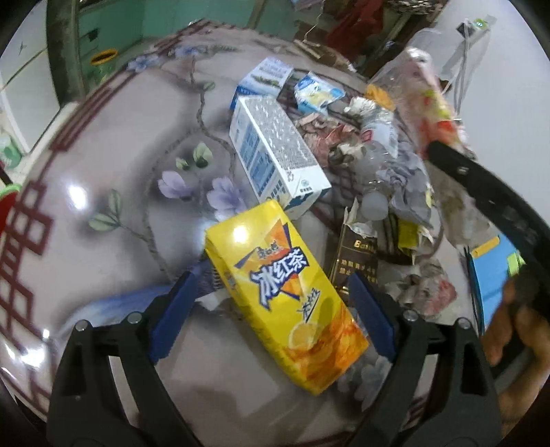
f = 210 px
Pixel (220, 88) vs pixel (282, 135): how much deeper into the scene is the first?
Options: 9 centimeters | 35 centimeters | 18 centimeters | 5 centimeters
9 centimeters
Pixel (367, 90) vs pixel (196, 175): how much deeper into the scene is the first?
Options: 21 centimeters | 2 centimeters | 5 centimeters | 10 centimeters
21 centimeters
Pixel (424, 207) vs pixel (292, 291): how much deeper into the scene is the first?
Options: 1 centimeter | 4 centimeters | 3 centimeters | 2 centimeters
4 centimeters
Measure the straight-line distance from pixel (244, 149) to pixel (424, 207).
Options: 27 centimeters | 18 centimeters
18 centimeters
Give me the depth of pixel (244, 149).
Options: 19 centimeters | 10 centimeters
19 centimeters
